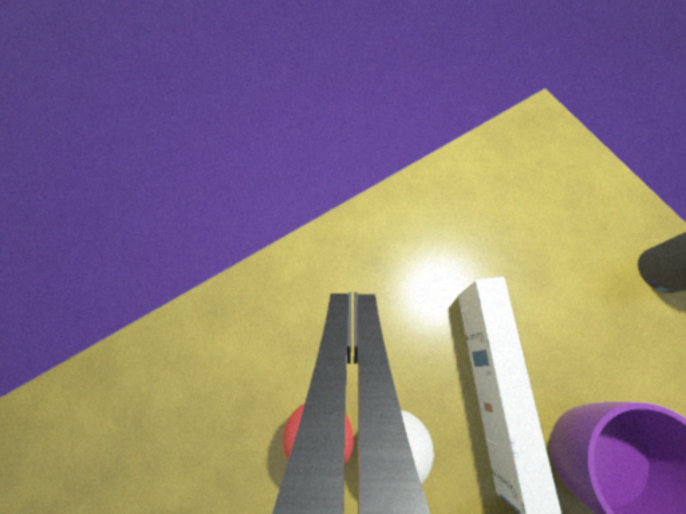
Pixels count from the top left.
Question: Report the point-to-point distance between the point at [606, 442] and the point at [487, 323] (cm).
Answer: 17.1

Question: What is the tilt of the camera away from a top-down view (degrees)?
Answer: 19

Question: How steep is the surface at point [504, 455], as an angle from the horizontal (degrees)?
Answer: 90

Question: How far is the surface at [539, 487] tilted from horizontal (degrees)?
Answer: 0

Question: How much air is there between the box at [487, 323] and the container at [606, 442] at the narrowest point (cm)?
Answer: 2.6

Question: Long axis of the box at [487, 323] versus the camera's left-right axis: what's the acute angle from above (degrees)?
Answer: 85

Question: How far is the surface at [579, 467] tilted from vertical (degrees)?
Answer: 2

